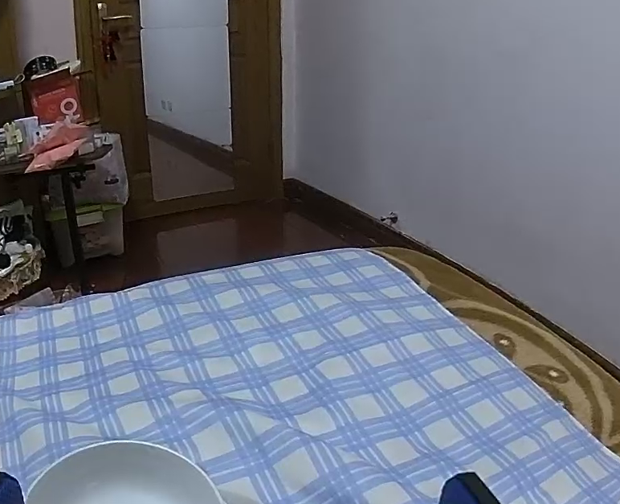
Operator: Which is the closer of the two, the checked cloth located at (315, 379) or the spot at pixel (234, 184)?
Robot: The checked cloth located at (315, 379)
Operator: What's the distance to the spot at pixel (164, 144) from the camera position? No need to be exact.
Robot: 215cm
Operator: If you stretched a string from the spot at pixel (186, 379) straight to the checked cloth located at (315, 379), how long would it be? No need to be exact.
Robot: 13cm
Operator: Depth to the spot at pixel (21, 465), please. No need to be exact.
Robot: 34cm
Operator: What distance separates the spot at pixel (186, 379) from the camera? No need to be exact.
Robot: 46cm
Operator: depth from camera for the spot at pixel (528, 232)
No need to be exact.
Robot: 133cm
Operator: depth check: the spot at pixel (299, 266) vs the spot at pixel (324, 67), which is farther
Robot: The spot at pixel (324, 67)
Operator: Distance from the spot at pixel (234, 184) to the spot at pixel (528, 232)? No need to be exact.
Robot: 145cm
